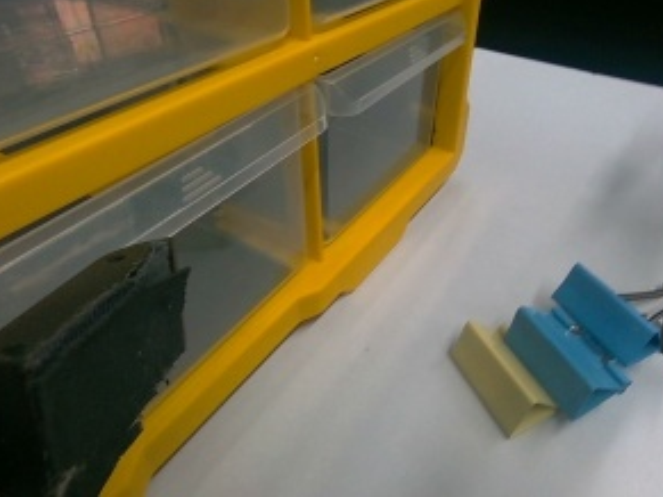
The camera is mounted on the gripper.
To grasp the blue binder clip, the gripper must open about 4.7 cm.
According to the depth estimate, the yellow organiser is 12.6 cm from the camera.
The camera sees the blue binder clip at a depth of 19.4 cm.
